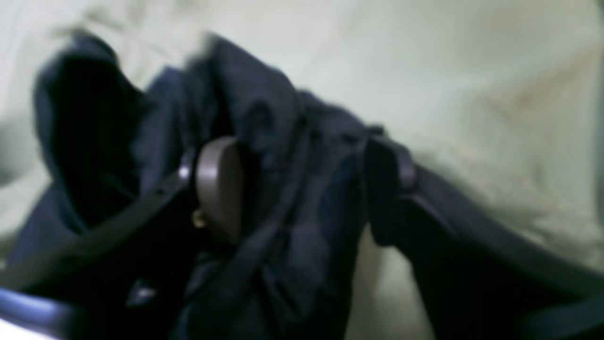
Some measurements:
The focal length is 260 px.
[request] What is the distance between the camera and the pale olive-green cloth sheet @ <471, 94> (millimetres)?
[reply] Maybe 186 millimetres.
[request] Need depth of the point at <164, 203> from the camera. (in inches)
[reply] I'd estimate 2.8 inches.
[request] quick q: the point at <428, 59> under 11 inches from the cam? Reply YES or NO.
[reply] YES
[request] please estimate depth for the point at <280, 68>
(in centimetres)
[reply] That's 21.2 centimetres.
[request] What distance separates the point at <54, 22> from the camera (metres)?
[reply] Estimated at 0.244 metres.
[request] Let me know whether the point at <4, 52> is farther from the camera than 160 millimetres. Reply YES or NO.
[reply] YES
